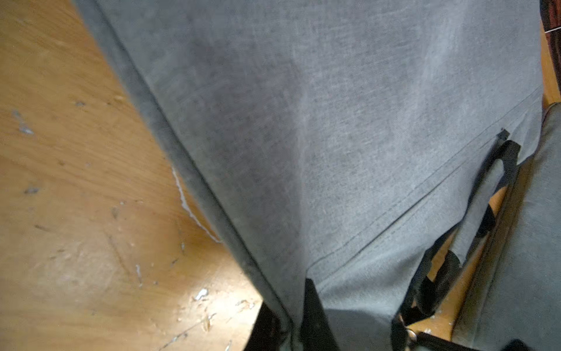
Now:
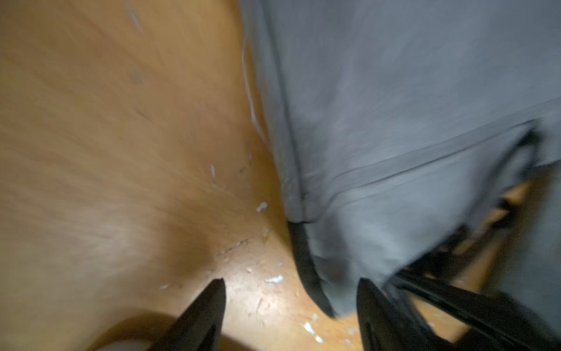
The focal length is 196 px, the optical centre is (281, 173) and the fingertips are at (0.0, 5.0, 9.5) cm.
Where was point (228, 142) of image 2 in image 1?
[156, 237]
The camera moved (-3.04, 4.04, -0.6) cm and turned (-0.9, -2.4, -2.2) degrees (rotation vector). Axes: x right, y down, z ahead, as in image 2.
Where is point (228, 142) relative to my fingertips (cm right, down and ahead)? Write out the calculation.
Match in image 1: (156, 237)
Lens distortion: small
With the camera's turn undone = (156, 237) rotated by (0.9, 2.4, 2.2) degrees = (166, 228)
Shift in y = 228 - 142 = 86 px
Pixels from centre = 228 - 173 = 55 px
Depth = (focal length × move down - pixels from centre × move ahead) / shift = (196 × 4.04 - 55 × (-0.6)) / 86 = (791.84 - (-33)) / 86 = 824.84 / 86 = 9.6 cm
Right of the camera = (x - centre x) × depth / focal length = (228 - 281) × 9.6 / 196 = -2.6 cm
Down from the camera = (y - centre y) × depth / focal length = (142 - 173) × 9.6 / 196 = -1.5 cm
Offset = (right, down, depth) - fingertips = (-2.6, -1.5, 9.6) - (0.0, 5.0, 9.5) = (-2.6, -6.5, 0.1) cm
Between the fingers? no
